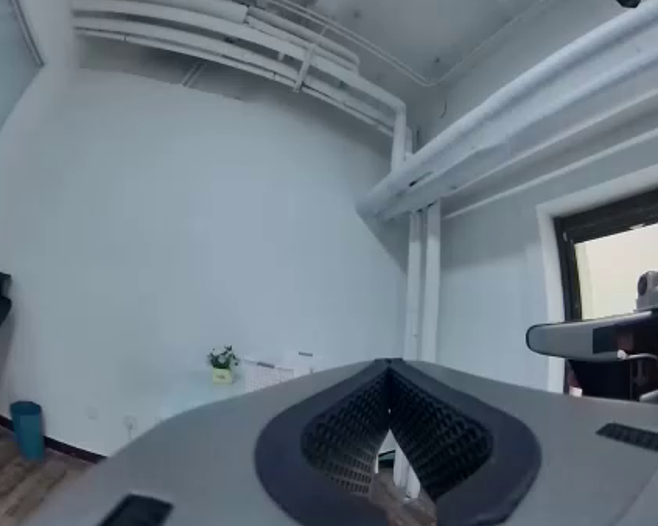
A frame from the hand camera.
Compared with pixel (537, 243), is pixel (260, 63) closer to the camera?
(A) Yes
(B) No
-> (B)
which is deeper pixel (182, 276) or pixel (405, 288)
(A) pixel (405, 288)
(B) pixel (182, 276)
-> (A)
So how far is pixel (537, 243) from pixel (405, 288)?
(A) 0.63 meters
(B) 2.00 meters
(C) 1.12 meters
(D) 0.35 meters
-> (C)
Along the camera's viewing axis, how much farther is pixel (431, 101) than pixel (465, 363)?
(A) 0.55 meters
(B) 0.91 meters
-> (A)
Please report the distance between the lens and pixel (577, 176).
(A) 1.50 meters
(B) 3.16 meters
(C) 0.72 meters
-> (C)
